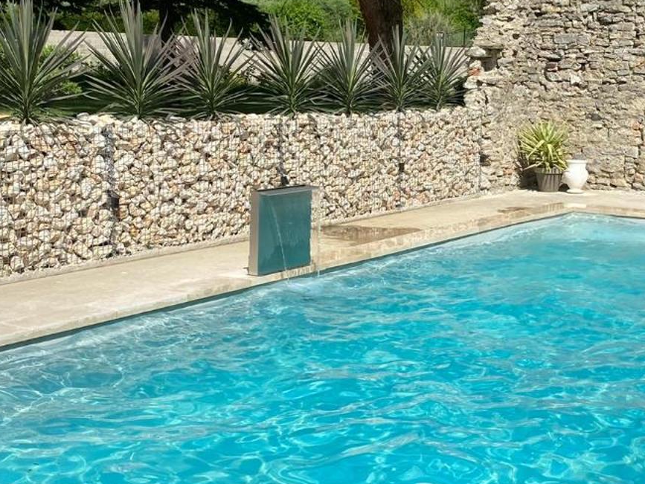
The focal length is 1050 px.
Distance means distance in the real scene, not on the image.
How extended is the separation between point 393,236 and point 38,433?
5.67m

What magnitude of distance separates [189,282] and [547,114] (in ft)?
29.3

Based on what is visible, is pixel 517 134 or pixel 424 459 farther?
pixel 517 134

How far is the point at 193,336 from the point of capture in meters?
7.53

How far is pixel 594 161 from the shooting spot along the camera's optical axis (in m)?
15.7

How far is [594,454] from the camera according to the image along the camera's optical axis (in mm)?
5489

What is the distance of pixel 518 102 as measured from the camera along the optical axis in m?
16.0

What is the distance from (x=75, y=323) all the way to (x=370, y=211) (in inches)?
235

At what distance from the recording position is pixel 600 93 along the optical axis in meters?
15.4

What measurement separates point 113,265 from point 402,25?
7.86m

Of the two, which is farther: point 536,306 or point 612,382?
point 536,306

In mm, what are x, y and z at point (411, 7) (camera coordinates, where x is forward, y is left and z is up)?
(21761, -1854, 4879)

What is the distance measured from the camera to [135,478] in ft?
17.1

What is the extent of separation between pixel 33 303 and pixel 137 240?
219 centimetres

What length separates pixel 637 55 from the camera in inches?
594

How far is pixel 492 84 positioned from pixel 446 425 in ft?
33.2

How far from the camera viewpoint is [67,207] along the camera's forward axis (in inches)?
357

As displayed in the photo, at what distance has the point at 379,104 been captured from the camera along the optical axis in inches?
519

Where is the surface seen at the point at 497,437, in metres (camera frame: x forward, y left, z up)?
(5.73, -0.96, -1.08)

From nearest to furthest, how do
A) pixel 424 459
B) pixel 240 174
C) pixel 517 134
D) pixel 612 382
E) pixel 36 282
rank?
pixel 424 459
pixel 612 382
pixel 36 282
pixel 240 174
pixel 517 134

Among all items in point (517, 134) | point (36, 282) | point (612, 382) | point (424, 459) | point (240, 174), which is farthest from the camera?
point (517, 134)

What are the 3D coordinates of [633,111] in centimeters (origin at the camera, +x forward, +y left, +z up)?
(1527, -461, 194)

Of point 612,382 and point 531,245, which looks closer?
point 612,382
